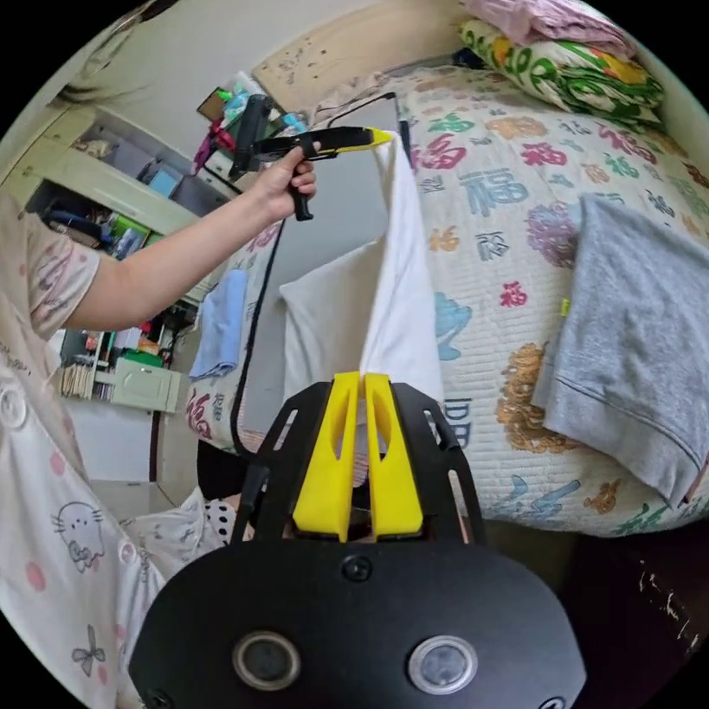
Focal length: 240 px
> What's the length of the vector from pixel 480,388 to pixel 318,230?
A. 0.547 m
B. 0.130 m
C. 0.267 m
A.
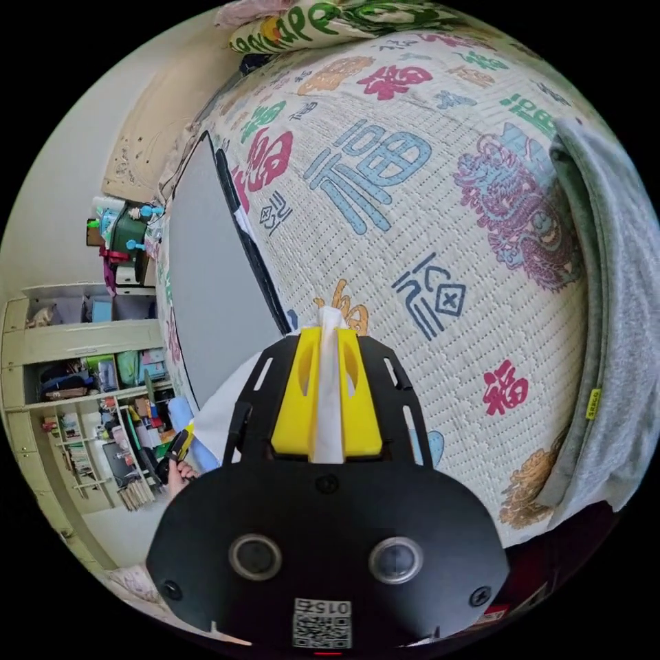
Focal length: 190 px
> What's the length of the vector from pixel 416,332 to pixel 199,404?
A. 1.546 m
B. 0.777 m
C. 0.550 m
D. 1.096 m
C.
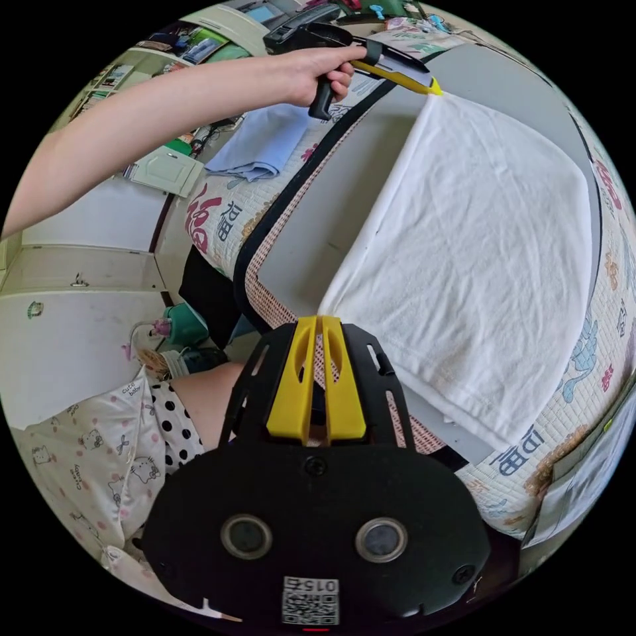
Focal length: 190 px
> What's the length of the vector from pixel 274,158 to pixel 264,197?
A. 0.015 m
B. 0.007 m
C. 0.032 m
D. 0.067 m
D.
